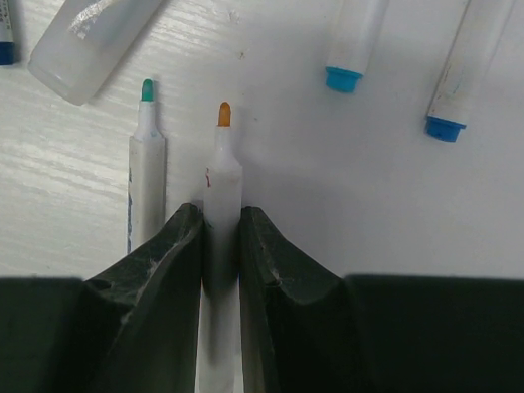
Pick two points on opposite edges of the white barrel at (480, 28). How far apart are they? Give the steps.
Actual span ~ 1.3 cm
Edges: (462, 21), (500, 37)
Span in the image = sqrt((500 - 462)**2 + (37 - 21)**2) = 41 px
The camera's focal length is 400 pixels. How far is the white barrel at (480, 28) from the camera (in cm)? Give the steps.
Depth = focal length * actual span / span in the image = 400 * 1.3 / 41 = 12.7 cm
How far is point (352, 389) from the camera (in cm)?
2.9
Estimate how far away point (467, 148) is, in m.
0.145
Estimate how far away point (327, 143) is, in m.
0.145
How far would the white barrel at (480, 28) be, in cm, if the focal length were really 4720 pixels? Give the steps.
Depth = focal length * actual span / span in the image = 4720 * 1.3 / 41 = 149.7 cm
